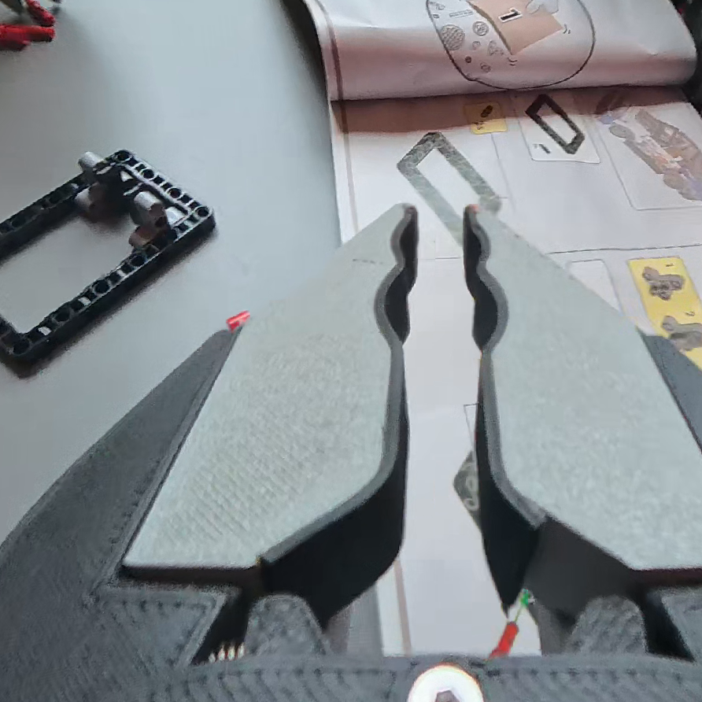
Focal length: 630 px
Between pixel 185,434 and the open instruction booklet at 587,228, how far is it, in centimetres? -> 22.5cm.
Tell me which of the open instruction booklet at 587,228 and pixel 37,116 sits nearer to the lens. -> The open instruction booklet at 587,228.
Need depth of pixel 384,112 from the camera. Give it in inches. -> 11.7in.
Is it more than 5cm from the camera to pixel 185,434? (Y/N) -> Y.
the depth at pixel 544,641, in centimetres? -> 18.4cm.
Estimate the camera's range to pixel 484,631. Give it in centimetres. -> 19.1cm.
